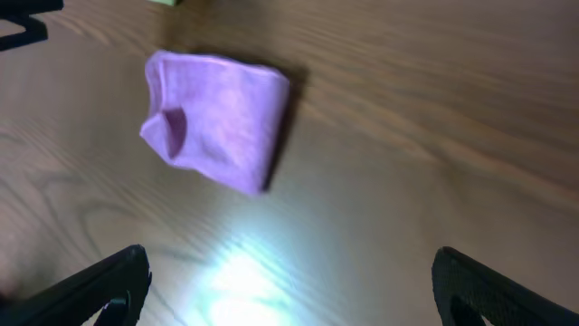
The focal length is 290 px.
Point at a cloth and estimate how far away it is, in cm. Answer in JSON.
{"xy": [210, 127], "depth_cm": 30.4}
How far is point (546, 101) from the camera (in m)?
0.24
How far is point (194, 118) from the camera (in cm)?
31.3
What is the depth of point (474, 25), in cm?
26.4
